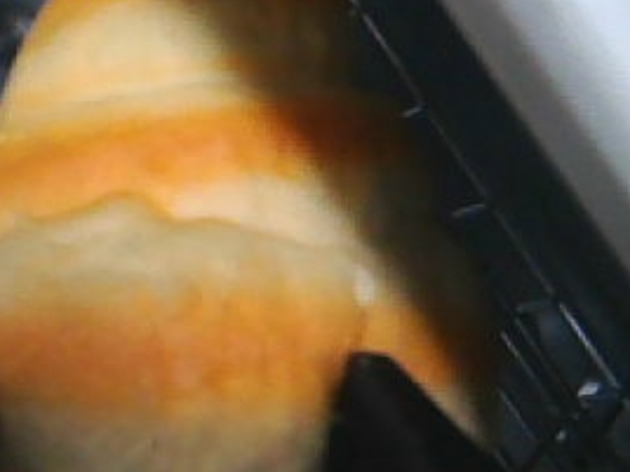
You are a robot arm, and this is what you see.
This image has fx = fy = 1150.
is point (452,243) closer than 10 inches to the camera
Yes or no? Yes
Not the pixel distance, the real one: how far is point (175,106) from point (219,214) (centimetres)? Roughly 1.3 centimetres
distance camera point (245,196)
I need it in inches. Roughly 4.5 inches
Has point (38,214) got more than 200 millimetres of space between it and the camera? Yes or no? No
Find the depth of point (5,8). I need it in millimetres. Roughly 231 millimetres
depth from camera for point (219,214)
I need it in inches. Roughly 4.4 inches
